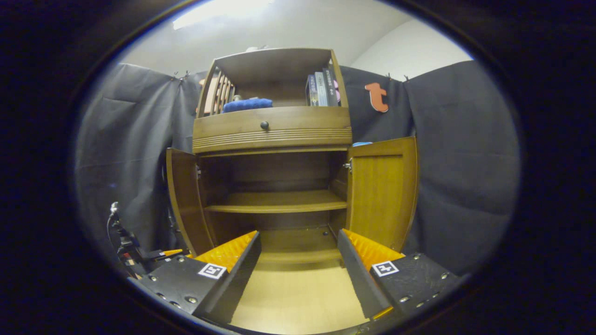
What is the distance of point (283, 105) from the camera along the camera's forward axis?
81.5 cm

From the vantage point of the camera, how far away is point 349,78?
83.4cm

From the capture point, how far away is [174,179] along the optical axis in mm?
304

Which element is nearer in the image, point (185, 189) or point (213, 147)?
point (185, 189)

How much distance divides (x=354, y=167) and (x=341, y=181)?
16.4 cm

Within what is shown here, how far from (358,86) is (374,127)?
1.175 ft

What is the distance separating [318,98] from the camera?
566 mm

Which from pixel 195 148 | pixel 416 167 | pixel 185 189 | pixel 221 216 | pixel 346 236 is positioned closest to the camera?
pixel 346 236

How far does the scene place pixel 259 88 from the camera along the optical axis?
790 millimetres

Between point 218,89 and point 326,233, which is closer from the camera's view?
point 218,89

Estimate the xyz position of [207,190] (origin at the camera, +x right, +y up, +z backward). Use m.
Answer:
(-0.347, -0.084, -0.492)

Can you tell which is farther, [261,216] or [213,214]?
[261,216]

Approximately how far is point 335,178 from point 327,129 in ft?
1.02

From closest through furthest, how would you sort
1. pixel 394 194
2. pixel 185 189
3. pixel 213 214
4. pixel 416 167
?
pixel 416 167 < pixel 394 194 < pixel 185 189 < pixel 213 214

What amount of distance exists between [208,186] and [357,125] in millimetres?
901

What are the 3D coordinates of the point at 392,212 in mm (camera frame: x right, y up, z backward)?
(193, -98, -254)

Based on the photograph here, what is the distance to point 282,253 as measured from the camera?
0.62 m

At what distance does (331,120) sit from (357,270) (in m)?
0.46

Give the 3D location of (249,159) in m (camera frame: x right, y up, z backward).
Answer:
(-0.279, 0.073, -0.811)

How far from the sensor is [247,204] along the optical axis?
560 millimetres

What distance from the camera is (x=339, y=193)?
2.035 ft

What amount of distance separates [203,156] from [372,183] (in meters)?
0.52

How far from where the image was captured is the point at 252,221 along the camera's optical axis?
0.88 meters
